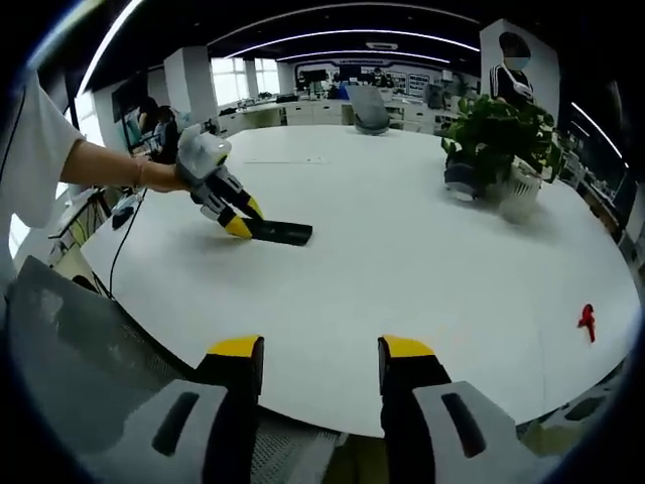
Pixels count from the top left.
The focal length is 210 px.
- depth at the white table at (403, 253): 12.4 inches
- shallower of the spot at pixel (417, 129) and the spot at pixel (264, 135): The spot at pixel (264, 135)
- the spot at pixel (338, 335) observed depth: 9.0 inches
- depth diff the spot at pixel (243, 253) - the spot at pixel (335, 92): -96.0 inches
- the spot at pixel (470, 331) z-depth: 8.0 inches
